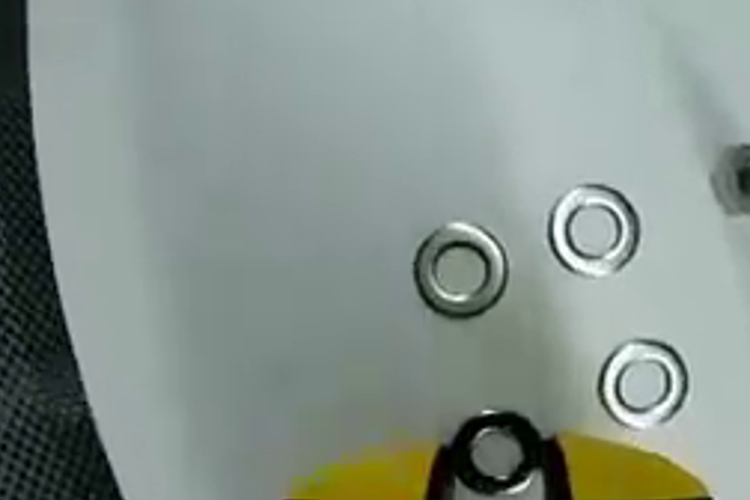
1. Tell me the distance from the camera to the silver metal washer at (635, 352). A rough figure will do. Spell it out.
Thirteen centimetres
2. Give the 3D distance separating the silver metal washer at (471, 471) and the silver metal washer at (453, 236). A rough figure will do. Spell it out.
Five centimetres
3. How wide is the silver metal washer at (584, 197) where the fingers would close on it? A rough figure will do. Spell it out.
Two centimetres
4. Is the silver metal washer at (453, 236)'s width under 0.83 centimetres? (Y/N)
N
